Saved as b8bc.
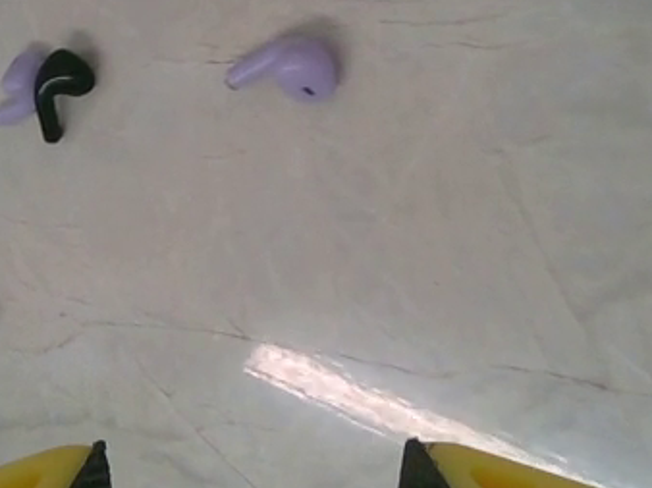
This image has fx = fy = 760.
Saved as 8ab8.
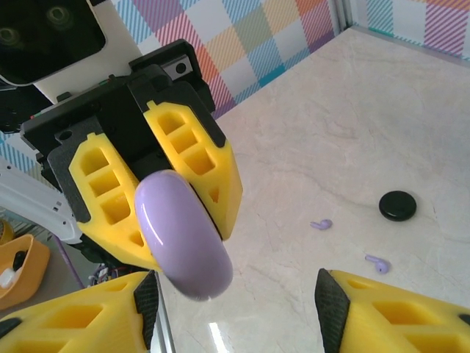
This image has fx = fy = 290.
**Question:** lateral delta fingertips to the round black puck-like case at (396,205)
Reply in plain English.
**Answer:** 24.1 cm right, more or less.

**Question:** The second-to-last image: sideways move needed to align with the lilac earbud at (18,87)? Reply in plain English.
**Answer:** For the lilac earbud at (18,87): 7.4 cm left.

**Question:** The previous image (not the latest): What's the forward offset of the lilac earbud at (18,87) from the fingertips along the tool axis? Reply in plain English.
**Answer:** Approx. 16.7 cm.

